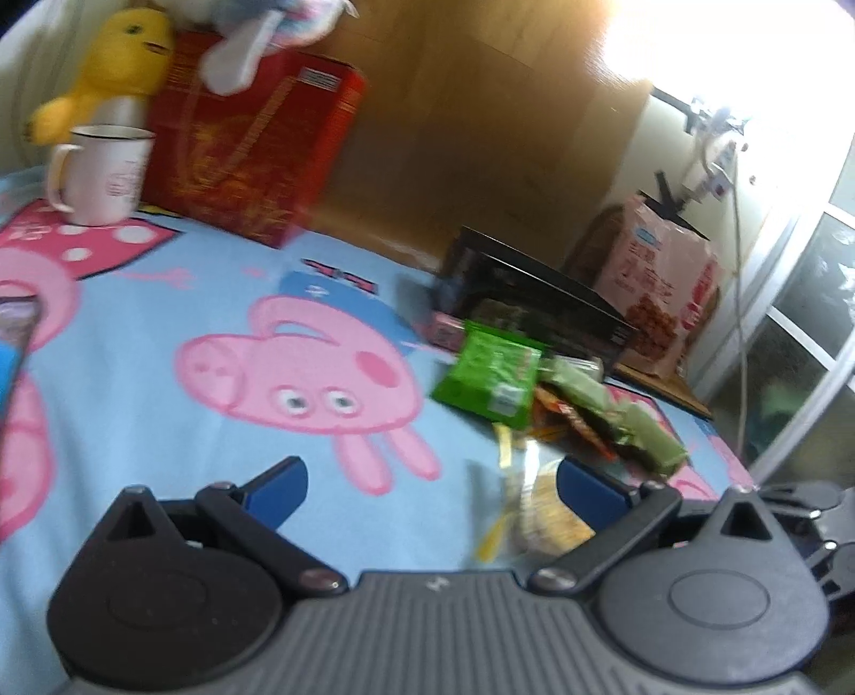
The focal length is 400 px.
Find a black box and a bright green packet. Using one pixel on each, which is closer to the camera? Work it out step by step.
Black box: at (540, 300), depth ≈ 36.1 cm
Bright green packet: at (488, 377), depth ≈ 27.9 cm
Compare the depths: 27.9 < 36.1
Answer: bright green packet
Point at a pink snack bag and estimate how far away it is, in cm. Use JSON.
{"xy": [657, 287], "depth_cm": 52.1}
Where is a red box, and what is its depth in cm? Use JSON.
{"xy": [251, 155], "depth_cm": 31.8}
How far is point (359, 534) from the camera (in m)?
0.17
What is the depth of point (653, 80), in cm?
41.2
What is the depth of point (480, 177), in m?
0.48
